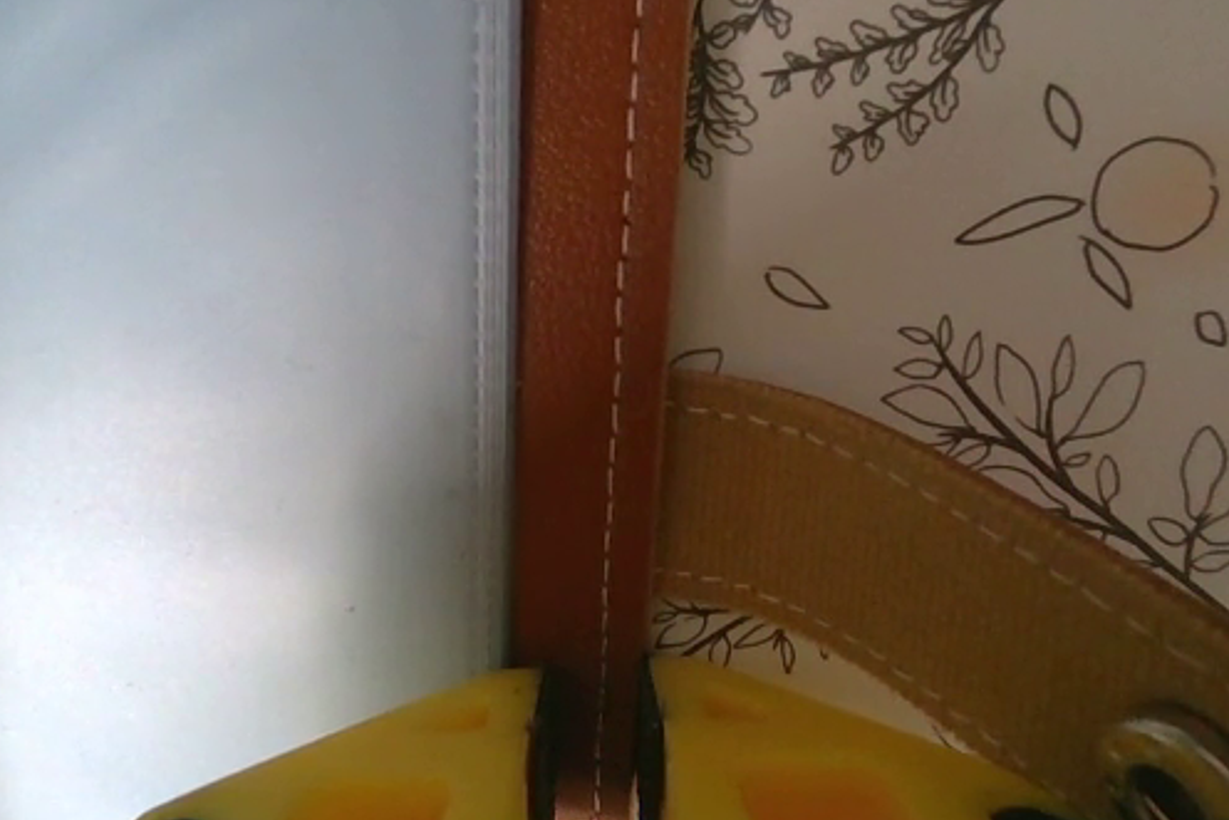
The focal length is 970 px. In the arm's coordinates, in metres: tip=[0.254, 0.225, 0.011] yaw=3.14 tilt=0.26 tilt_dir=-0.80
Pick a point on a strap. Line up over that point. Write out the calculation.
Strap: at (947, 598)
Going straight down, the gripper lands at: (594, 704)
Gap right in the image ≈ 0.030 m
Gap up in the image ≈ 0.018 m
Image right, in the arm's axes = (cos(yaw), sin(yaw)) = (cos(3.14), sin(3.14)) = (-1.000, 0.002)
Image up, in the arm's axes = (-sin(yaw), cos(yaw)) = (-0.002, -1.000)
Move = gap right * image right + gap up * image up = 0.030 * (-1.000, 0.002) + 0.018 * (-0.002, -1.000) = (-0.030, -0.018) m
Goal = tip + move = (0.254, 0.225) + (-0.030, -0.018) = (0.224, 0.207) m
Distance to move = sqrt((-0.030)^2 + (-0.018)^2) = 0.035 m
Lined up to begin with (within 0.02 m)? 0.035 >= 0.02, so no
